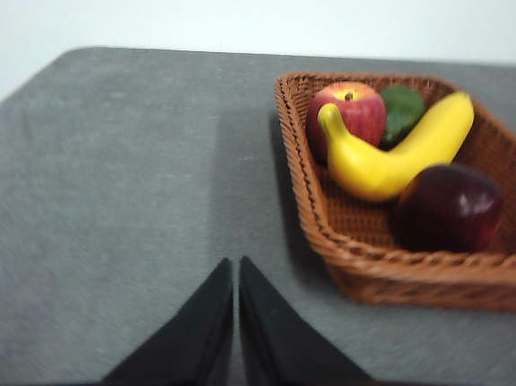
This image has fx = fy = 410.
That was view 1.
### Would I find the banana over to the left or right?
right

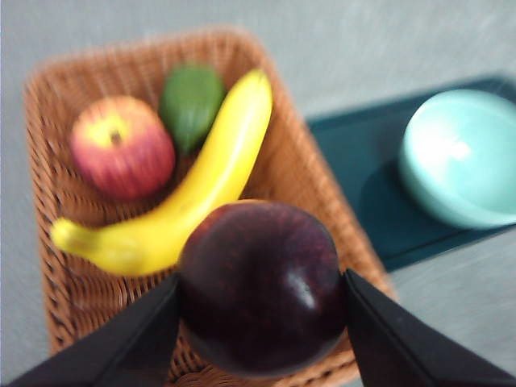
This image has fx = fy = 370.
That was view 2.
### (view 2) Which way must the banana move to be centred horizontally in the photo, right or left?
right

